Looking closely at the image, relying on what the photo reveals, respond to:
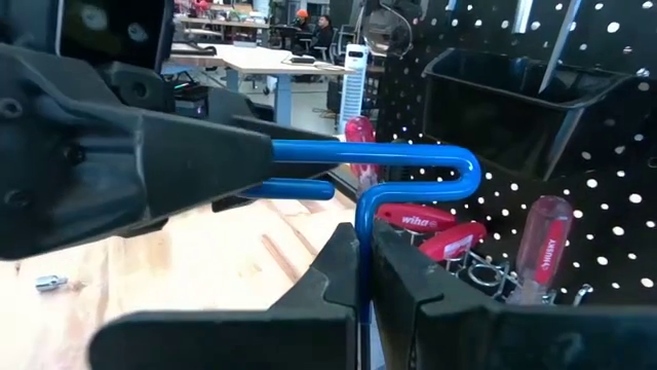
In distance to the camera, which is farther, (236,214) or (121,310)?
(236,214)

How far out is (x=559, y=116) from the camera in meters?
0.15

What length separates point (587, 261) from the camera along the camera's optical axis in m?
0.25

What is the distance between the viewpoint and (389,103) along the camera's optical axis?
404mm

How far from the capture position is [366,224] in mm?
97

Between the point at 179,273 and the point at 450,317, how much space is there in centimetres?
43.9

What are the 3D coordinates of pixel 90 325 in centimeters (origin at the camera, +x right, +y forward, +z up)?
(-24.7, 34.5, -14.9)

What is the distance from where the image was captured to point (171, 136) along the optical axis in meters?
0.09

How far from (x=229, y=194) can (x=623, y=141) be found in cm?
26.2

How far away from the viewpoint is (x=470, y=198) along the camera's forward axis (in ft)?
1.08

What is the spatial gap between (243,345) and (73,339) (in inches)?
16.01

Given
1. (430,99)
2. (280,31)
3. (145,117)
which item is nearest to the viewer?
(145,117)

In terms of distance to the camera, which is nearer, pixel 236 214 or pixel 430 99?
pixel 430 99

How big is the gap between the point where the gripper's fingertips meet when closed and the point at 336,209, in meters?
0.51

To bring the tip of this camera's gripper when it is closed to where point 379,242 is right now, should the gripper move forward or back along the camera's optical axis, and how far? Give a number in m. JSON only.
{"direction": "back", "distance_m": 0.019}

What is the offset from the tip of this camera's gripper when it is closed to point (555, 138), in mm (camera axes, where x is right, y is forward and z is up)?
(99, 49, 40)

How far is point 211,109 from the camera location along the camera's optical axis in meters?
0.15

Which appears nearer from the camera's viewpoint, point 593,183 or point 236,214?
point 593,183

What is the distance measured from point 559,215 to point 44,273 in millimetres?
540

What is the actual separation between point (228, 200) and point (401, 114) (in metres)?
0.29

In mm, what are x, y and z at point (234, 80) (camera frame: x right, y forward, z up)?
(-740, 2660, 817)

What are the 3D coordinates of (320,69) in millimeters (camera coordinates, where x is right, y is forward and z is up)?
(-39, 2071, 706)

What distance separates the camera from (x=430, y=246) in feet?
0.93

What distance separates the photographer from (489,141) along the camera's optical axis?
0.18 metres

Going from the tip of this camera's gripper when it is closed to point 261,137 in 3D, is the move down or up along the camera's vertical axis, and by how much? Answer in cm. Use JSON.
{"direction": "up", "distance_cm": 3.1}

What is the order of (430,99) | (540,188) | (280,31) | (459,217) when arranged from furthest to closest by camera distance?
(280,31), (459,217), (540,188), (430,99)

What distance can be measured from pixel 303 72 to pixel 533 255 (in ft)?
6.28
